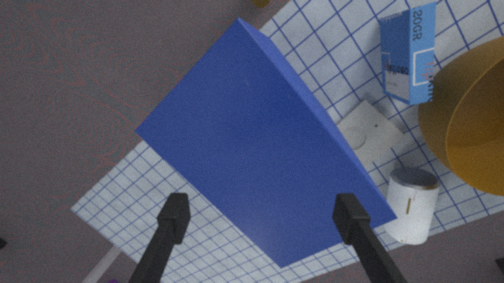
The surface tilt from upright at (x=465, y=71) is 4 deg.
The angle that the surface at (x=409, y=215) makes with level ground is 26 deg.
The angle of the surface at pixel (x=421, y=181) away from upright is 0 deg.
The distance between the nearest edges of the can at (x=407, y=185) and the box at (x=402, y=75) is 0.14 m.
